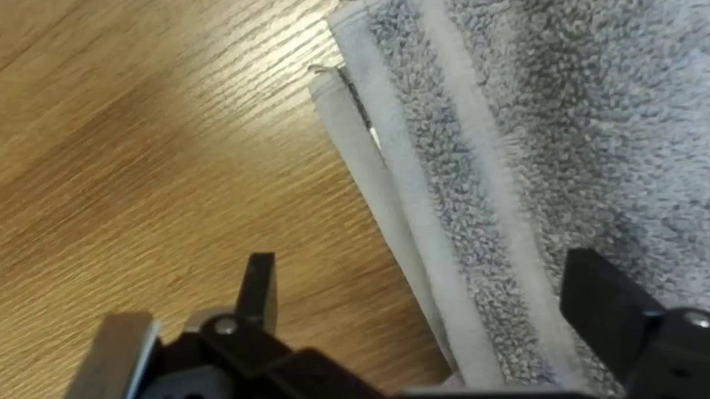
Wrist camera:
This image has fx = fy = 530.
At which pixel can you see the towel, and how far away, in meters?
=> (650,111), 0.18 m
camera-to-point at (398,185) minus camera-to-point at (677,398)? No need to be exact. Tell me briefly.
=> Something like 0.12 m.
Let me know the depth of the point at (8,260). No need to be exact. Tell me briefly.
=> Around 0.26 m.
